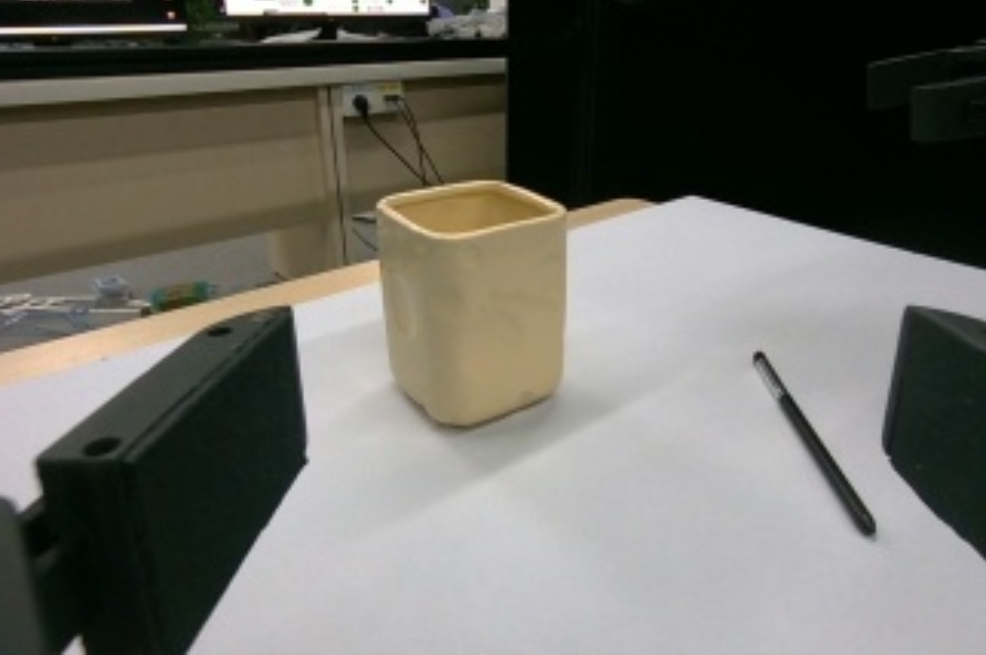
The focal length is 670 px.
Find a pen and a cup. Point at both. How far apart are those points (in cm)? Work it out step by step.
Pen: pixel (816, 442), depth: about 33.3 cm
Cup: pixel (470, 295), depth: about 31.2 cm
Difference in the image plane: about 18.7 cm
Depth difference = 33.3 - 31.2 = 2.1 cm
Straight-line distance = sqrt(difference in the image plane^2 + depth difference^2) = sqrt(18.7^2 + 2.1^2) = 18.8 cm
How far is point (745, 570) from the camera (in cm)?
26.5
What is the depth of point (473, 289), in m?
0.31
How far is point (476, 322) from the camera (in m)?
0.32
